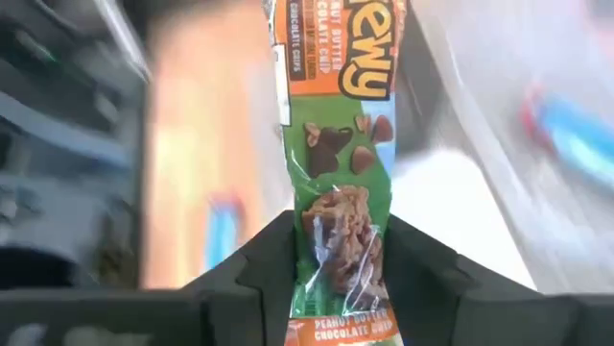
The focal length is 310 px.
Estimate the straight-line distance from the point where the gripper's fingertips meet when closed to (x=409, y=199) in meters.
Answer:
0.17

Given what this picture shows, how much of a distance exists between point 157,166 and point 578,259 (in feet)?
1.49

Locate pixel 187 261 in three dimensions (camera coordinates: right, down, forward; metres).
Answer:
(-0.132, 0.099, 0.346)

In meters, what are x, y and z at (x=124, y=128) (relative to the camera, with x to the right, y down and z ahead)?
(-0.281, -0.069, 0.478)

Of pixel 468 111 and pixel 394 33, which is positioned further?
pixel 468 111

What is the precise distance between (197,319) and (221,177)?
0.35m

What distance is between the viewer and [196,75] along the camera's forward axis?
47.1 cm

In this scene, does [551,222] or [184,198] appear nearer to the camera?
[551,222]

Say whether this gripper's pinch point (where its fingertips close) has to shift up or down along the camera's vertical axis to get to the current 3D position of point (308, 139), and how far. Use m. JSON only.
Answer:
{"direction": "up", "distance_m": 0.027}

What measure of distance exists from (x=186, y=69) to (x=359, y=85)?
1.548 ft

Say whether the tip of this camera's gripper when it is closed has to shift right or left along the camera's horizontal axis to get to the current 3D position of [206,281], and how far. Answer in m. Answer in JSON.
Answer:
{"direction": "left", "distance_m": 0.030}

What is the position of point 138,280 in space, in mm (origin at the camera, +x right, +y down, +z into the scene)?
(-192, 123, 354)

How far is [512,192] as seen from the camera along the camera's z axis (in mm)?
267

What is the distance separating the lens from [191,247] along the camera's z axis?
1.152 feet

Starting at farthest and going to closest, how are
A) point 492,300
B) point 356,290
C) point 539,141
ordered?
point 539,141 → point 356,290 → point 492,300

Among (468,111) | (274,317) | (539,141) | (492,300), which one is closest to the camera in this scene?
(492,300)

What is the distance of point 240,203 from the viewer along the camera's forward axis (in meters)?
0.35

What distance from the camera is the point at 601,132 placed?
0.802 ft

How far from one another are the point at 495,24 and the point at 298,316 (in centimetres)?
38.4

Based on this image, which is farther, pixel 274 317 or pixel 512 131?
pixel 512 131

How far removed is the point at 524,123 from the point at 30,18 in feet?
3.05

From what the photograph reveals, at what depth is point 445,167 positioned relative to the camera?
0.23 m

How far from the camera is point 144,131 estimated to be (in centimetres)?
45.9

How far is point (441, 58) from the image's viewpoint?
0.34m

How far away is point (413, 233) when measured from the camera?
0.08 m

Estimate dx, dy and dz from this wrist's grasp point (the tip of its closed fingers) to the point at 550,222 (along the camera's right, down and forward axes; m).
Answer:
(0.188, 0.022, 0.141)

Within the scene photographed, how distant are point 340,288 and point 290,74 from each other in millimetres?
61
